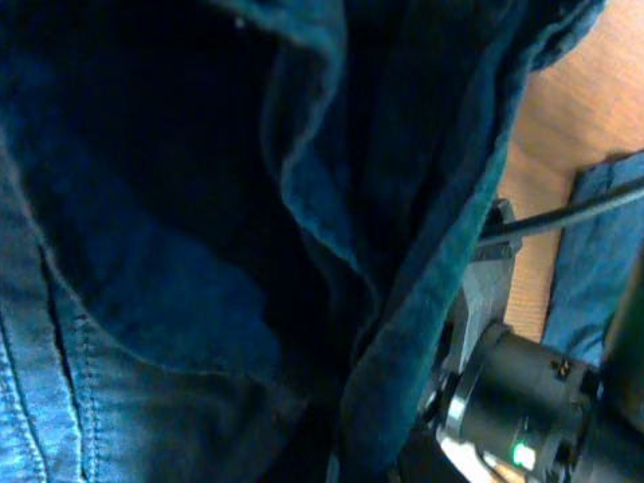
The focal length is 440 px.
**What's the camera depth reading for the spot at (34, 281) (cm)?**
18.3

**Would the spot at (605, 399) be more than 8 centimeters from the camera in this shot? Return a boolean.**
true

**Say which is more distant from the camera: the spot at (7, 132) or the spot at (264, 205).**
spot at (264, 205)

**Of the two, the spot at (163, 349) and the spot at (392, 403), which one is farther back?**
spot at (163, 349)

